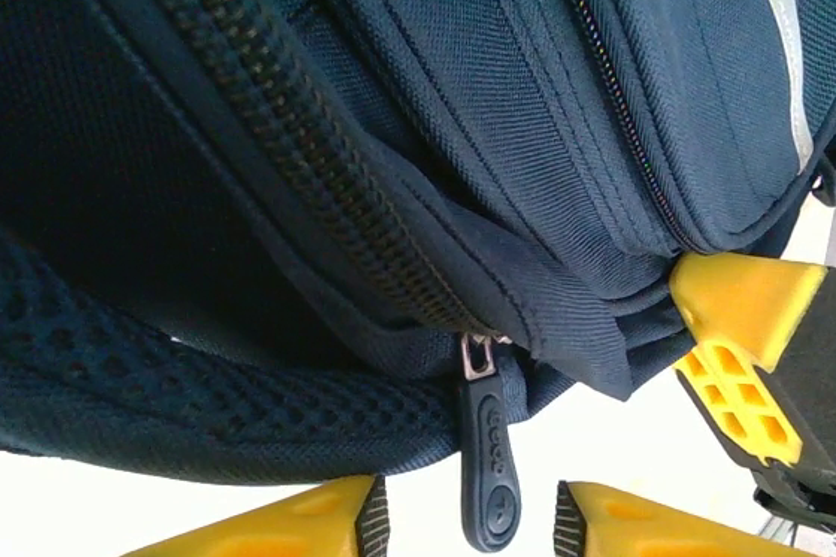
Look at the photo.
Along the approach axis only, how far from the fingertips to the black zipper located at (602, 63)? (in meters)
0.038 meters

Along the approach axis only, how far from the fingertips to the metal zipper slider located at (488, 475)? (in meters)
0.010 meters

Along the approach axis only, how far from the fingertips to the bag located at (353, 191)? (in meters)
0.006 meters

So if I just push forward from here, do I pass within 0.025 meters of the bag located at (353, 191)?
no

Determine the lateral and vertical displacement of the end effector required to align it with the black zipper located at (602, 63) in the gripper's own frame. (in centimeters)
right 2.2 centimeters; up 6.3 centimeters

